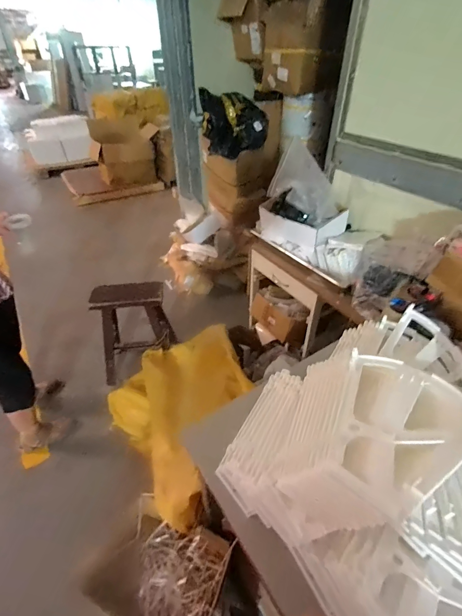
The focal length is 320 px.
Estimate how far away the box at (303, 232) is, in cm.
128.0
